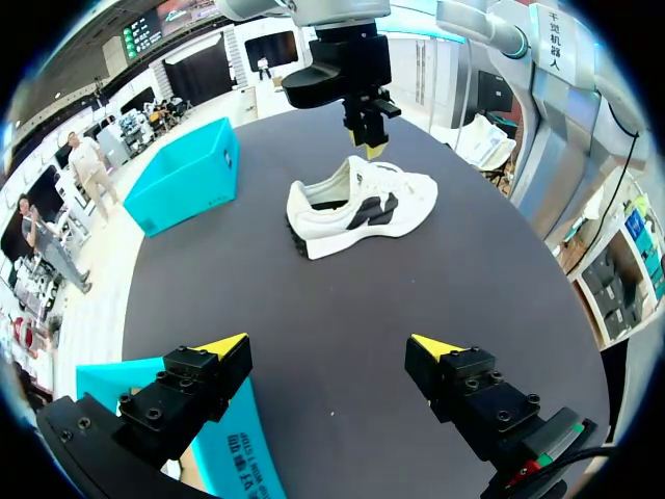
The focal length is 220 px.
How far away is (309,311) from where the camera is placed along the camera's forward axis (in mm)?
314

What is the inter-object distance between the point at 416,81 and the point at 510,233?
389.6 centimetres

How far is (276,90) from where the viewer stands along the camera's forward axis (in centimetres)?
429.0

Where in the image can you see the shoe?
[358,203]

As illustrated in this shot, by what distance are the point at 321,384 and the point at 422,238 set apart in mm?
290

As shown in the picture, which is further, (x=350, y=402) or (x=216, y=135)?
(x=216, y=135)

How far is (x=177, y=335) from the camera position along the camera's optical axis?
0.30 metres

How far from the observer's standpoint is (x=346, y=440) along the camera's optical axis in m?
0.20

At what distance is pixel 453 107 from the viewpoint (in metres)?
1.41

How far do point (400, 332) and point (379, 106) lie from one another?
11.08 inches

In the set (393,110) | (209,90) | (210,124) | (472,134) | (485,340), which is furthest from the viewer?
(209,90)

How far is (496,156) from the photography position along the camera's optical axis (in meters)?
1.04

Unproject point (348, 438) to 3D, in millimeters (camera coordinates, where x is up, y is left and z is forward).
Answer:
(-228, -22, 203)

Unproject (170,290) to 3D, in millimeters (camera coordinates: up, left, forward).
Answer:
(-73, 327, 360)

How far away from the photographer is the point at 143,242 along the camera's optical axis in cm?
46.6

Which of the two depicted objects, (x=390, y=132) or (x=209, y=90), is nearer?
(x=390, y=132)

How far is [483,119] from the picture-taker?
1084 millimetres

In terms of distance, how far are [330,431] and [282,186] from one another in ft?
1.64
